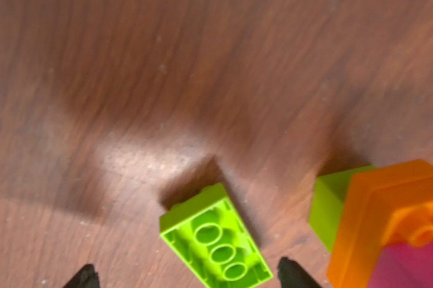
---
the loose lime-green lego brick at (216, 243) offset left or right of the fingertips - right 1.1cm
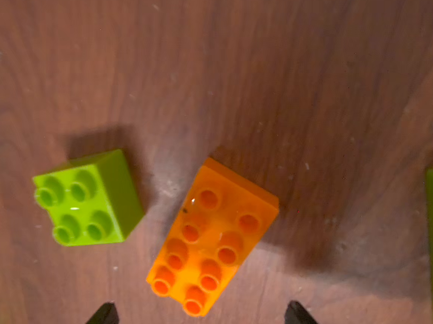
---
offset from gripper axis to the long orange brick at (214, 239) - right 0.3cm / up 2.2cm
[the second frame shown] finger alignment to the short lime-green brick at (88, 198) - left 4.4cm / up 3.8cm
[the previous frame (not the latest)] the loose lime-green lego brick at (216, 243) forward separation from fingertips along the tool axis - 2.1cm
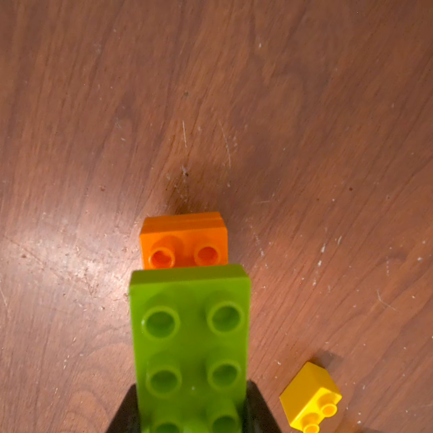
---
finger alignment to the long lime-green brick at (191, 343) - left 0.2cm / up 3.0cm
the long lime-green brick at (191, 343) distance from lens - 7.7cm
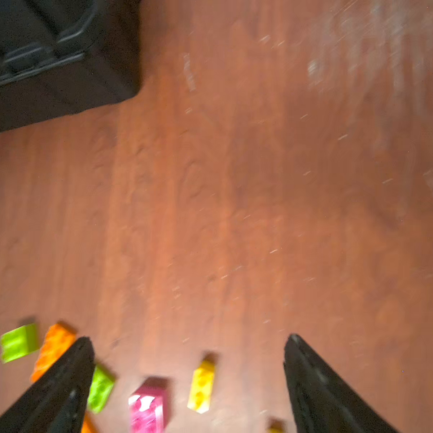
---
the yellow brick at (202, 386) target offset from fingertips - right 1.0cm / down 15.4cm / forward 7.5cm
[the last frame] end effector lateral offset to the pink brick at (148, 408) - left 4.2cm
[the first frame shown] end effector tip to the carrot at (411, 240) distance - 7.7cm
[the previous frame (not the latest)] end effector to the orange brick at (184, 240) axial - 3.1cm
